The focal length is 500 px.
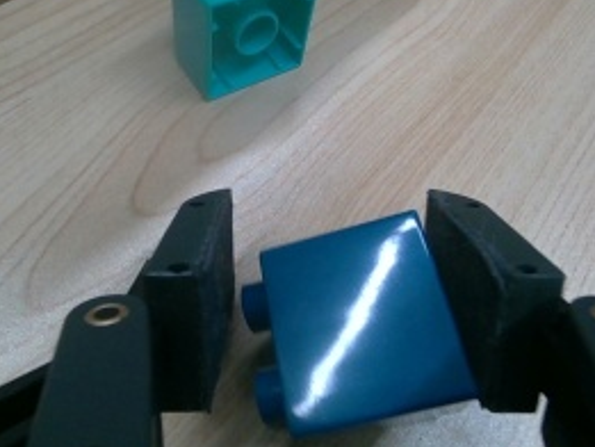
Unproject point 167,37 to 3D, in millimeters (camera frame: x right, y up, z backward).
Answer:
(-38, 55, -142)

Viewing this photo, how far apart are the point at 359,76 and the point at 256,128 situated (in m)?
0.04

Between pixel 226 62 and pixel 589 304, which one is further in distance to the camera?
pixel 226 62

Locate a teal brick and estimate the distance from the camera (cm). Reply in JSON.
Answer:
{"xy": [245, 10], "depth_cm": 11.5}

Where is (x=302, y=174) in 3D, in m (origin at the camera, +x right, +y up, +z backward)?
(0.001, 0.013, -0.127)

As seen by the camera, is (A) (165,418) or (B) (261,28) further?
(B) (261,28)

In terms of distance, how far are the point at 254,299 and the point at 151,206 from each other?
46 millimetres

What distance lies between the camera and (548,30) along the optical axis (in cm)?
17.3

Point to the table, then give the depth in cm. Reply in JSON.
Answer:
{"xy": [593, 101], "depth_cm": 15.9}

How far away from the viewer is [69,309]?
0.10 m

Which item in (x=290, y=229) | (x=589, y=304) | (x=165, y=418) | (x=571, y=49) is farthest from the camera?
(x=571, y=49)

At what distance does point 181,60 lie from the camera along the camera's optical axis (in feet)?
0.44

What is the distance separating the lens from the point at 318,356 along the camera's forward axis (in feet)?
0.24

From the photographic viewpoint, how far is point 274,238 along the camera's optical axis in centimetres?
11.7

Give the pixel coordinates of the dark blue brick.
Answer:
[361, 324]

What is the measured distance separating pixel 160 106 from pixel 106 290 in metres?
0.05

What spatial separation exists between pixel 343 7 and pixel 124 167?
0.299ft

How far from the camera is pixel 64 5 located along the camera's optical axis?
14.1 cm

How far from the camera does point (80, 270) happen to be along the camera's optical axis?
0.11 metres

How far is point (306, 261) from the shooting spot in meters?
0.08
